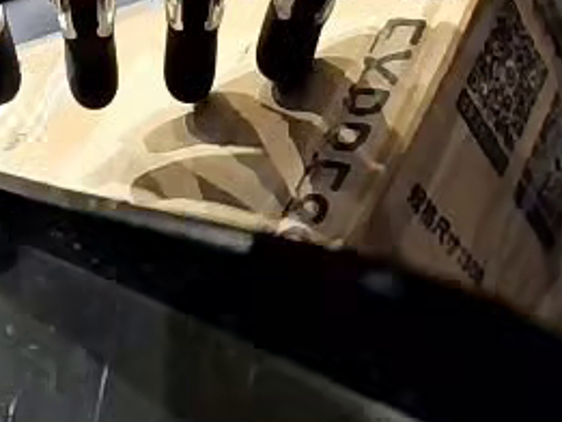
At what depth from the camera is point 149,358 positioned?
147 millimetres

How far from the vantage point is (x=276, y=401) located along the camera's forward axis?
0.133m

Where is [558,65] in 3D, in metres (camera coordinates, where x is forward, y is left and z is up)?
(0.182, -0.066, 0.035)

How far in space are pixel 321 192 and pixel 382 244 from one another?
1.5 centimetres

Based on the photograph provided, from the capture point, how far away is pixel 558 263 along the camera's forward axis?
0.595ft

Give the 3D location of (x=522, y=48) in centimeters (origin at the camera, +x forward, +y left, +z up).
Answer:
(16.8, -5.3, 3.7)

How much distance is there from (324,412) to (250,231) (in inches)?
1.41

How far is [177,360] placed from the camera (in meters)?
0.144

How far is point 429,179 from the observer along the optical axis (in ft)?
0.473

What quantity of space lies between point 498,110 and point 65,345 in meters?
0.112

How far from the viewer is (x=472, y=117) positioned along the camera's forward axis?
153 mm

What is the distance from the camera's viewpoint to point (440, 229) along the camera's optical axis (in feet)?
0.484

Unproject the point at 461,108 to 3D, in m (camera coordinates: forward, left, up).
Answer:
(0.150, -0.036, 0.021)

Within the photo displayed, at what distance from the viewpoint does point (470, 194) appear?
0.507ft

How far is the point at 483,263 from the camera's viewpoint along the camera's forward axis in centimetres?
15.8
